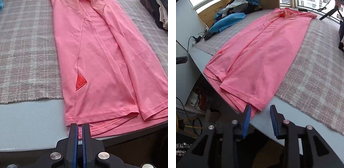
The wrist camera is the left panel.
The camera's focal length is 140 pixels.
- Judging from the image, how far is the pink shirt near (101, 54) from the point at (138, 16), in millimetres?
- About 298 millimetres
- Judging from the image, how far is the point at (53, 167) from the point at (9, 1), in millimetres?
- About 544 millimetres
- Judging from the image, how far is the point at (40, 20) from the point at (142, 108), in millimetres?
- About 338 millimetres
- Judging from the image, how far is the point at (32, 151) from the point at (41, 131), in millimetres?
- About 36 millimetres
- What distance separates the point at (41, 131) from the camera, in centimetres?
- About 21.4 centimetres
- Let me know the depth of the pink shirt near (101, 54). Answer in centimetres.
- About 32.0 centimetres
